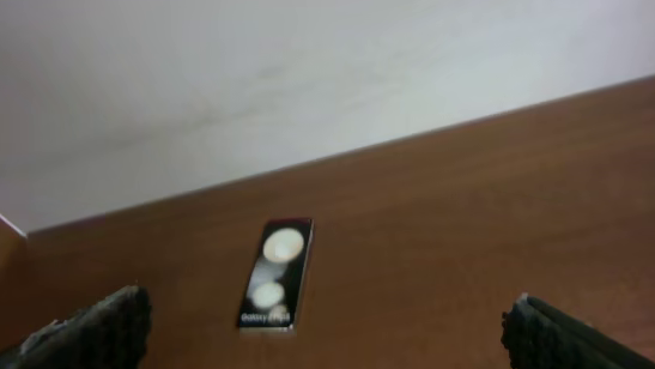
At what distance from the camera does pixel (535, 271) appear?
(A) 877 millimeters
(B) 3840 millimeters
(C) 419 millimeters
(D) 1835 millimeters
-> C
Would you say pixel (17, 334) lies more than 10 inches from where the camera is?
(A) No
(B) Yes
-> B
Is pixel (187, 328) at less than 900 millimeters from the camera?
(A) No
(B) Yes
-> B
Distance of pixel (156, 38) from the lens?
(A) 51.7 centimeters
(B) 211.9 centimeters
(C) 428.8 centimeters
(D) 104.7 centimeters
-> A
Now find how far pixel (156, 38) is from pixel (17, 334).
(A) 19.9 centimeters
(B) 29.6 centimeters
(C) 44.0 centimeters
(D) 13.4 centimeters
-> C
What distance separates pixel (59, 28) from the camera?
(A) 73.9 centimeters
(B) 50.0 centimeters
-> B
